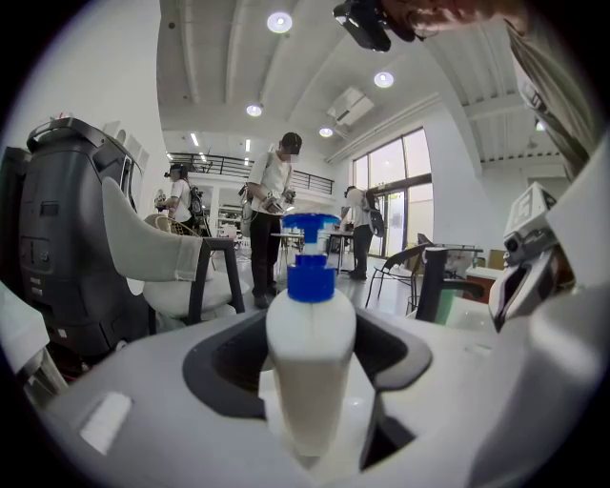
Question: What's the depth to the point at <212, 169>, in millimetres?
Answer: 4716

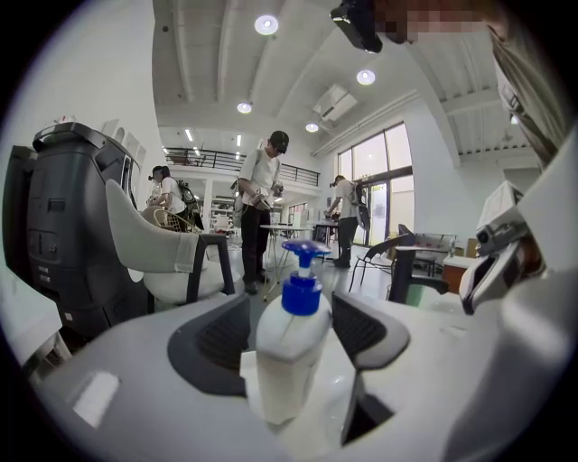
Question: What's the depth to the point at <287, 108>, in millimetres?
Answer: 4591

